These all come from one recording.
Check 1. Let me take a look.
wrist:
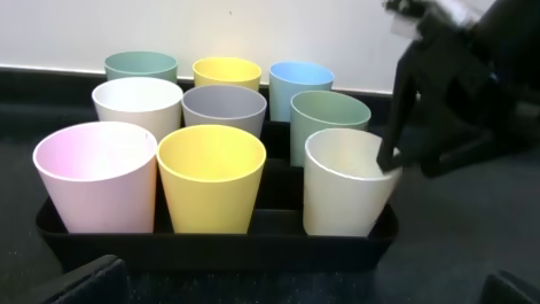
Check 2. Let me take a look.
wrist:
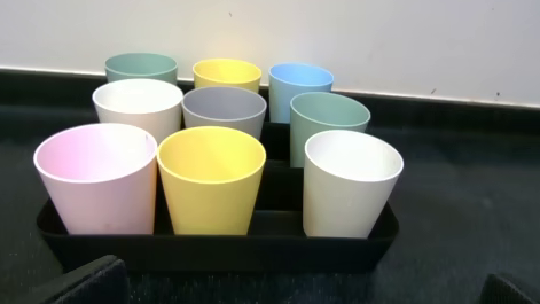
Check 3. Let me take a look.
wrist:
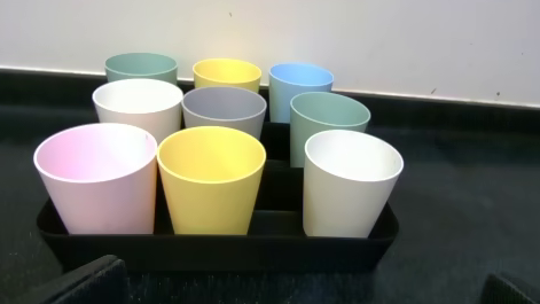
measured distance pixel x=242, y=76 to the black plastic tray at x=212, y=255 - 23.0 cm.
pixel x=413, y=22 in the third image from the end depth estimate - 25.1 cm.
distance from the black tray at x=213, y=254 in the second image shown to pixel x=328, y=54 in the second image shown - 31.1 cm.
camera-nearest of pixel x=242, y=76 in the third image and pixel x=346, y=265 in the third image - Pixel x=346, y=265 in the third image.
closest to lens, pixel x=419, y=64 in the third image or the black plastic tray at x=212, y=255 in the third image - The black plastic tray at x=212, y=255 in the third image.
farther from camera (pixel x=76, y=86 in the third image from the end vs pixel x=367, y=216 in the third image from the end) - Pixel x=76, y=86 in the third image from the end.
